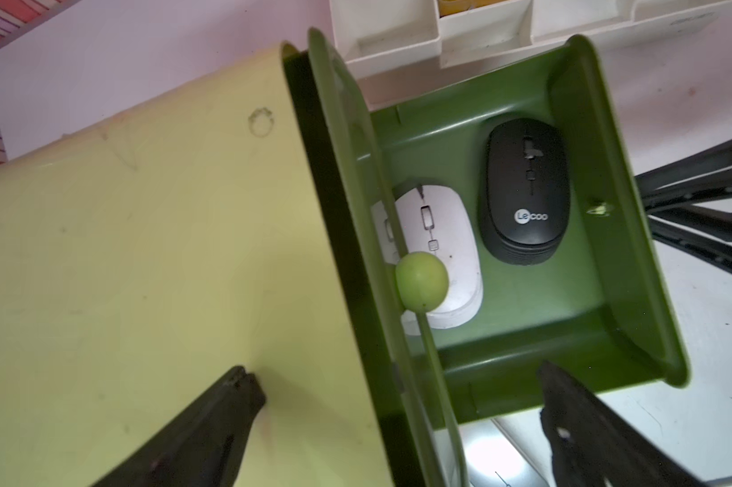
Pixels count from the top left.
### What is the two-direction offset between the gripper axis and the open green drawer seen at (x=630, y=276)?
Right by 14.4 centimeters and down by 2.4 centimeters.

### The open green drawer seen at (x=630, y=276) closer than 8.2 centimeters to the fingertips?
No.

